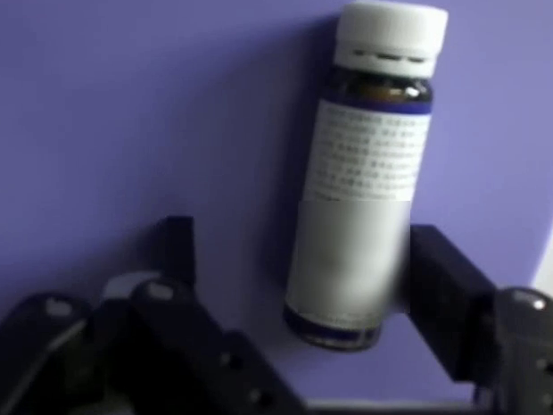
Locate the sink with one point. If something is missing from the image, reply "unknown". unknown
Locate a bottle with one point. If something is missing from the image, reply "unknown". [362, 178]
Determine whether the spot at pixel [327, 66] is located at a distance greater than 30 centimeters from the camera. (Y/N) N.
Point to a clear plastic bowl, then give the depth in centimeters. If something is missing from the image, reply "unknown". unknown
